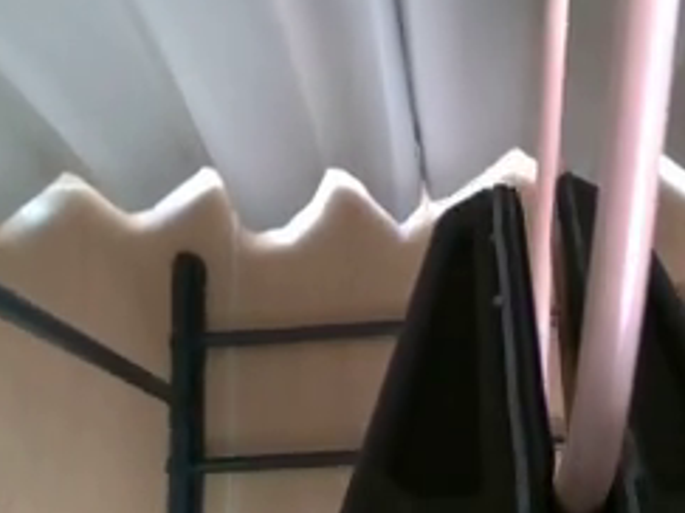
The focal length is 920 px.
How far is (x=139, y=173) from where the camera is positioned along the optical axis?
1192mm

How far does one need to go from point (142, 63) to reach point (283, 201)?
0.335m

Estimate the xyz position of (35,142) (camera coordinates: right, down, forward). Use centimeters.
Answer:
(-35.1, -13.3, 112.4)

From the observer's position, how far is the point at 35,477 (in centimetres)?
121.5

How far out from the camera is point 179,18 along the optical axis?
836mm

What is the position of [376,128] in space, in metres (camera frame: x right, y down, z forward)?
(0.038, -0.135, 0.974)

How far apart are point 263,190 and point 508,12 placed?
1.536ft

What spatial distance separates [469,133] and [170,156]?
37.6cm

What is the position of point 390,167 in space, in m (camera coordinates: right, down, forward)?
(0.057, -0.100, 1.037)

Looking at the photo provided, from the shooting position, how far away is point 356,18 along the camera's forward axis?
2.672 ft

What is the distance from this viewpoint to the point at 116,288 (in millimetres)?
1268

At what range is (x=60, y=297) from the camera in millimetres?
1282

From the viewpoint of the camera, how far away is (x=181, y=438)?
1174mm

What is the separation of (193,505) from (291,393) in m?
0.180

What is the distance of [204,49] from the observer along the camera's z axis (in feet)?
2.913

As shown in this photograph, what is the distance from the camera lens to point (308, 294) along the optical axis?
1.222 metres
